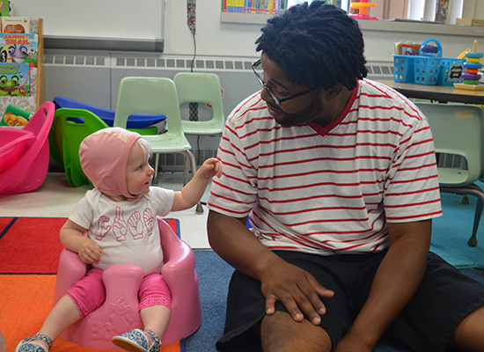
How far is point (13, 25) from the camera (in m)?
2.922
